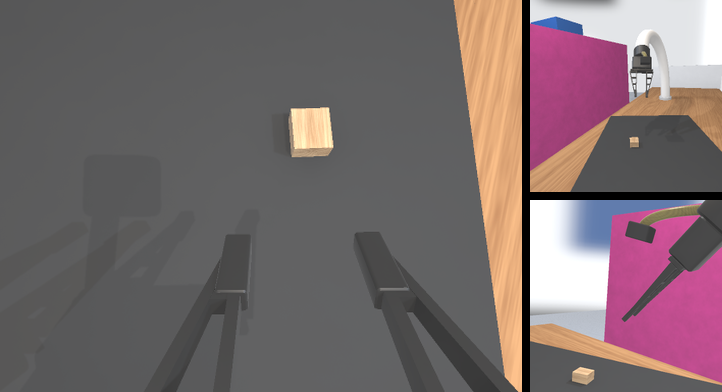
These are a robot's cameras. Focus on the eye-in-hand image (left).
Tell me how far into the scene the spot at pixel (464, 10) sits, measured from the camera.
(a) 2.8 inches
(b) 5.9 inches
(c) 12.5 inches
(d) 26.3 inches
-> (c) 12.5 inches
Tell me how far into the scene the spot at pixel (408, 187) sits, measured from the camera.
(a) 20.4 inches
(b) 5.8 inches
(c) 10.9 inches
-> (c) 10.9 inches
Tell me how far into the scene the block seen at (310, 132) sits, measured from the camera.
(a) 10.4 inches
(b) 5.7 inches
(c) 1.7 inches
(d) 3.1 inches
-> (a) 10.4 inches
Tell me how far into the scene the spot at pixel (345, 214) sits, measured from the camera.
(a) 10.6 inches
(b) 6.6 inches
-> (a) 10.6 inches
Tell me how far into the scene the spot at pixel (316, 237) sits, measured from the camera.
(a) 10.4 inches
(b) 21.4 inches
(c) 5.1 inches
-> (a) 10.4 inches
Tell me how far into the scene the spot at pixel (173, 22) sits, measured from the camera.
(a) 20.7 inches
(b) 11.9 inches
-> (b) 11.9 inches
